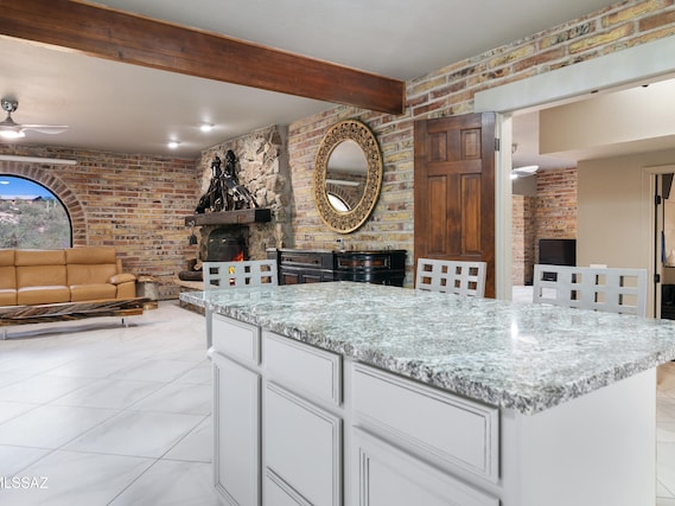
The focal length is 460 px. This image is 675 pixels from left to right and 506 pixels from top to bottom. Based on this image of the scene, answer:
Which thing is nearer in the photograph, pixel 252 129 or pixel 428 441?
pixel 428 441

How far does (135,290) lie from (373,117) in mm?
4076

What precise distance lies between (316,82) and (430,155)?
1077mm

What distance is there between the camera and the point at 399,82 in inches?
161

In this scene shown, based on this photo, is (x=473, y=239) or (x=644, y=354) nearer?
(x=644, y=354)

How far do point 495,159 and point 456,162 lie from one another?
0.94 feet

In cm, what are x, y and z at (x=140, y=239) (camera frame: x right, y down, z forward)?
(-333, -22, 765)

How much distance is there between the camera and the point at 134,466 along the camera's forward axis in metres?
2.17

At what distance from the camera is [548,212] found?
983cm

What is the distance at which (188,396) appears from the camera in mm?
3096

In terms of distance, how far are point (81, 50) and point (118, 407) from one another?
7.16 ft

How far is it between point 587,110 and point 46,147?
23.9 feet

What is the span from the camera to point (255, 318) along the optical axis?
148 cm

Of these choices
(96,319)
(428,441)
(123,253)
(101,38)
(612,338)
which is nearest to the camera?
(428,441)

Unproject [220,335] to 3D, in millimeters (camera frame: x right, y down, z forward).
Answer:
(-462, 326, 1790)

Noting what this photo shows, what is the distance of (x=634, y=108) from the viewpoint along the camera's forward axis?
447 cm

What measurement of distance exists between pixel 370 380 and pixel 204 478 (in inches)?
56.3

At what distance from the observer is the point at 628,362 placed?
0.95m

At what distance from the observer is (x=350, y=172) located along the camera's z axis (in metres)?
4.73

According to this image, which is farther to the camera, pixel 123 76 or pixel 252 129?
pixel 252 129

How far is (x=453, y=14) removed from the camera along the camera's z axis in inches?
114

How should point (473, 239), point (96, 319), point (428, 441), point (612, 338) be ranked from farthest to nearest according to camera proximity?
point (96, 319) → point (473, 239) → point (612, 338) → point (428, 441)

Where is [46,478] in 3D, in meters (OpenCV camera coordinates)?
(-1.32, 1.03, 2.05)
